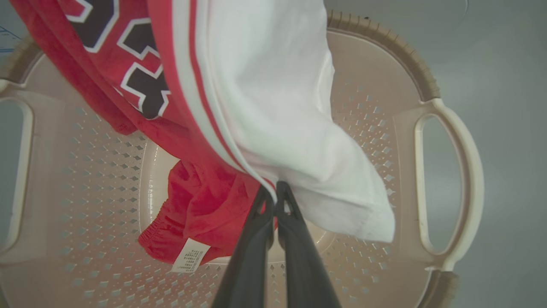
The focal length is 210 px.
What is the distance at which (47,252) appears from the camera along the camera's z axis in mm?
145

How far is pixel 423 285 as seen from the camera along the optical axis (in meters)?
0.127

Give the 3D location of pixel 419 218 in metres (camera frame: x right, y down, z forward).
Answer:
(0.100, 0.036, 0.142)

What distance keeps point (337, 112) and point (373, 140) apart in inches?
2.02

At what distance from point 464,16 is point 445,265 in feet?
0.751

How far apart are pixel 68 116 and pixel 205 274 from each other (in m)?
0.181

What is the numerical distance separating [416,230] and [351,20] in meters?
0.148

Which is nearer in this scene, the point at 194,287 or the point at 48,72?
the point at 48,72

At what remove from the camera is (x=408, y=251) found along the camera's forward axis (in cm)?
14.5

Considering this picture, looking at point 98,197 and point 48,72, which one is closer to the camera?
point 48,72

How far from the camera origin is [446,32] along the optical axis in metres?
0.211

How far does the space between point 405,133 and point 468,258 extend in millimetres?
262

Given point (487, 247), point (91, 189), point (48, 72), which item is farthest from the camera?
point (487, 247)

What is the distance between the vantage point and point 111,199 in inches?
8.17

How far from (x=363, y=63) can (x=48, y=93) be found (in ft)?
0.749

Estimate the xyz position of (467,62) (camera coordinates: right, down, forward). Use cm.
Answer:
(29.9, -16.1, 30.8)

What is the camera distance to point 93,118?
179mm

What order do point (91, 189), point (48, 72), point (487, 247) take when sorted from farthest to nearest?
point (487, 247), point (91, 189), point (48, 72)

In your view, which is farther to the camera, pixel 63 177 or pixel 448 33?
pixel 448 33

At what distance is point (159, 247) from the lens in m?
0.218

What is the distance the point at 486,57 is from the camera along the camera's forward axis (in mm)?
313

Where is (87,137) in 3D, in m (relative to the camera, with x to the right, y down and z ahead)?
(-0.160, -0.025, 0.177)

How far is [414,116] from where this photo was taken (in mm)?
146
